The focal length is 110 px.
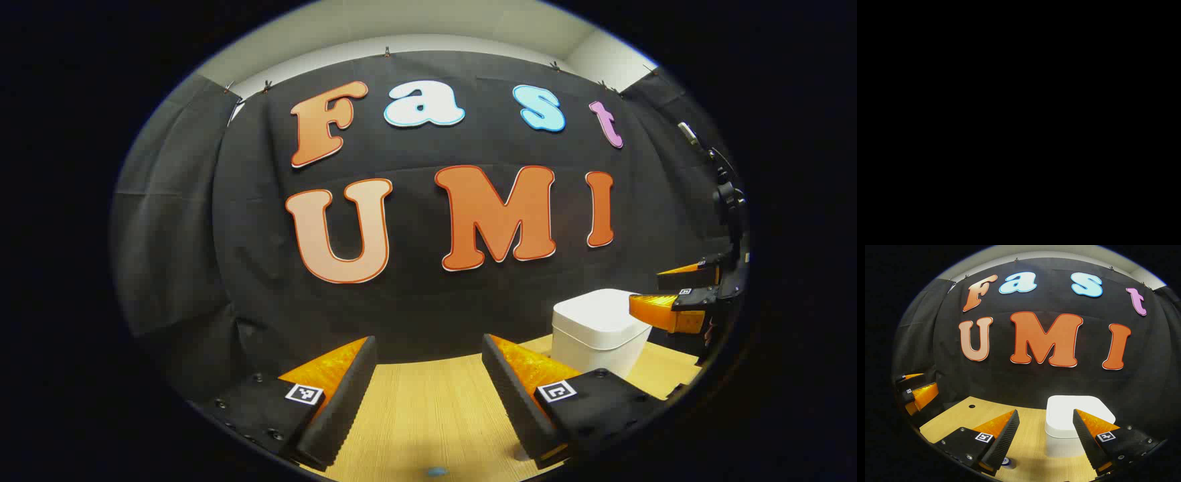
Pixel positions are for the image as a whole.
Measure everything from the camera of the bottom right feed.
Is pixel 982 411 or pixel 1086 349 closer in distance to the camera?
pixel 1086 349

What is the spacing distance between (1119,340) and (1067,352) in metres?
0.328

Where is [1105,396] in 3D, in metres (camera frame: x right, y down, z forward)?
(0.523, 0.246, 0.501)

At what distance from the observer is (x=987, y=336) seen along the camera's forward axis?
0.586 meters

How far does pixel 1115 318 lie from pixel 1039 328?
1.473ft

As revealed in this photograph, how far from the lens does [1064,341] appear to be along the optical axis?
483 millimetres

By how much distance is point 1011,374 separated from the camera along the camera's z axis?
0.624 metres

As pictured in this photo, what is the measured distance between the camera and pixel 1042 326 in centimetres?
49.6

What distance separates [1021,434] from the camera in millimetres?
418

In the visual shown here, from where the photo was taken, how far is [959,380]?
2.573ft

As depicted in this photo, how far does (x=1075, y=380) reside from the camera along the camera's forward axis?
1.752 feet

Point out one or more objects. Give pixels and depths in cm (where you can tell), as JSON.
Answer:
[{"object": "pop can", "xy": [1007, 462]}, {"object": "desktop", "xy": [1031, 442], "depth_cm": 35.5}]

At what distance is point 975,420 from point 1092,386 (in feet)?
2.595

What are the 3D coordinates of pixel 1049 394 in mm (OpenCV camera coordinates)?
(158, 218, 602)

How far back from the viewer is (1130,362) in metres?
0.394

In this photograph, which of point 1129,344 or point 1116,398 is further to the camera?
point 1116,398

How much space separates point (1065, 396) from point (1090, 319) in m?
0.449
